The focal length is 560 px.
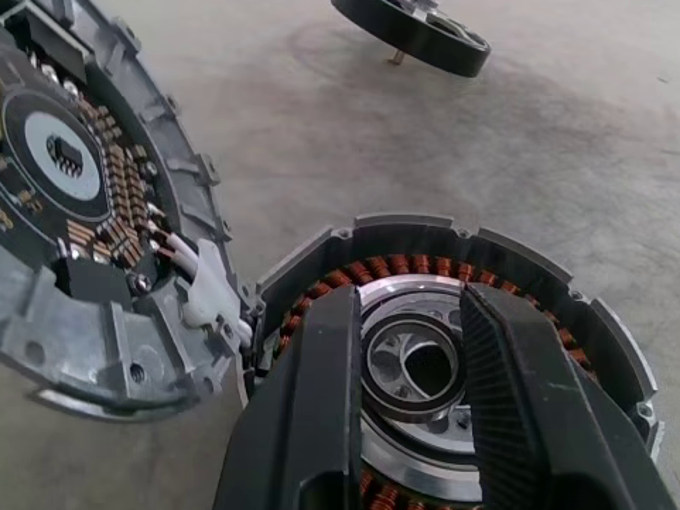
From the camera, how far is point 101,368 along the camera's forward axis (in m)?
0.07

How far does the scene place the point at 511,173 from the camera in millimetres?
220

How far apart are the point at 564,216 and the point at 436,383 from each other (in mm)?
121

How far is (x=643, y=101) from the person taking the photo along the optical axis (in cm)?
29.8

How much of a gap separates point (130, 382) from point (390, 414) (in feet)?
0.16

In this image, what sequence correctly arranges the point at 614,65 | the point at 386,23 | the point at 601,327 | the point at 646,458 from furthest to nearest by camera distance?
the point at 614,65 → the point at 386,23 → the point at 601,327 → the point at 646,458

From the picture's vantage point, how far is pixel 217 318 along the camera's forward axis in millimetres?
100

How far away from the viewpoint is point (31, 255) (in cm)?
7.2

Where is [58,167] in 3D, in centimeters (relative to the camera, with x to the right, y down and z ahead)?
(-4.3, -1.3, 8.6)

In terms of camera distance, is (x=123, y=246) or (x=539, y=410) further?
(x=123, y=246)

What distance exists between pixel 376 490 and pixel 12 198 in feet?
0.24

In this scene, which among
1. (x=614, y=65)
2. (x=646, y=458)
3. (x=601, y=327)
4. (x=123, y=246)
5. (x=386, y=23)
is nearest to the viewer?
(x=646, y=458)

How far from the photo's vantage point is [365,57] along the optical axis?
27.5cm

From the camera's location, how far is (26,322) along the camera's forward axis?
0.06 m

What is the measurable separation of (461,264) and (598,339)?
37mm

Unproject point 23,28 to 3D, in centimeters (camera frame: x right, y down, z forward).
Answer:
(-5.1, -3.6, 9.1)

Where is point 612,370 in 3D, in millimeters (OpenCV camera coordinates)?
(62, 26, 124)

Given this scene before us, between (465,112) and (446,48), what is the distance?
0.098 feet

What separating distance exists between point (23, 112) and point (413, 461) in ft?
0.28

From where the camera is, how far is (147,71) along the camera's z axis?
0.12 meters

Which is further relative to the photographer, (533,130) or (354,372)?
(533,130)

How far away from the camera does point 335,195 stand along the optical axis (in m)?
0.19

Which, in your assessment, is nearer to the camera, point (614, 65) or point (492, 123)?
point (492, 123)
